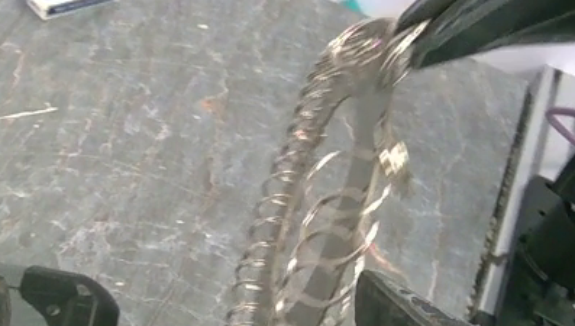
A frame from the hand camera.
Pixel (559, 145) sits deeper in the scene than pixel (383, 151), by 47.9 cm.
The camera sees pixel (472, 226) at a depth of 54.7 cm.
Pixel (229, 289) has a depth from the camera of 43.8 cm.
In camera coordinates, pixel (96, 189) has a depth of 47.0 cm.
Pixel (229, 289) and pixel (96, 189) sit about 13.1 cm from each other.
